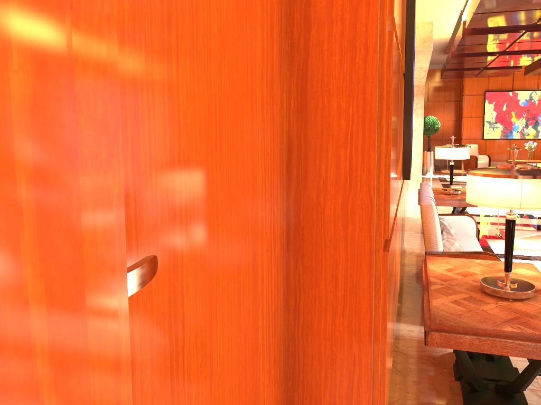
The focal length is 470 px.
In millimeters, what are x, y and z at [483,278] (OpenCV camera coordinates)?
(1195, 533, 2624)

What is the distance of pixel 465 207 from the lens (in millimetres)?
6198

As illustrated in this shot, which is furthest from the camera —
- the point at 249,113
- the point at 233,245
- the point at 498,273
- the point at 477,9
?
the point at 477,9

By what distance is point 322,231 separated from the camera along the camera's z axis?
1.72 m

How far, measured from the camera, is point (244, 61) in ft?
4.21

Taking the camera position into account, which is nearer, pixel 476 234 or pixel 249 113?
pixel 249 113

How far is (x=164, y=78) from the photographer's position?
2.87 feet

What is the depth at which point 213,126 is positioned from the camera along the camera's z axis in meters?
1.10

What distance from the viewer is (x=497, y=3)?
6.70 m

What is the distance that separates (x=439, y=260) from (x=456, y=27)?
35.5 ft

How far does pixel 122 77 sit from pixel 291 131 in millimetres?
1011

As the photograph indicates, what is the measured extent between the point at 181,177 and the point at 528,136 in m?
18.3

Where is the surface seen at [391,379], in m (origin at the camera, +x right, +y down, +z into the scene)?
(0.73, 1.18, 2.81)

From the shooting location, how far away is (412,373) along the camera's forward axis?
114 inches

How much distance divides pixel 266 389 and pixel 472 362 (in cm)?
177

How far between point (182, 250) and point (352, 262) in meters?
0.89

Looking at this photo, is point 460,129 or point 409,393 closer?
point 409,393

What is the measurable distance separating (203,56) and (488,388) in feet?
7.97

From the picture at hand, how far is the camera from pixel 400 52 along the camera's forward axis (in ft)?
7.97

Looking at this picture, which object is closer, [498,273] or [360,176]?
[360,176]

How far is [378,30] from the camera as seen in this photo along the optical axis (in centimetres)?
161

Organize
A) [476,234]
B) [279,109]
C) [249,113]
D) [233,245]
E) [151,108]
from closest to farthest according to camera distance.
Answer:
[151,108]
[233,245]
[249,113]
[279,109]
[476,234]

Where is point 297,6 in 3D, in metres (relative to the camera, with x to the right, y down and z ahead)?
(0.09, -0.63, 1.66)
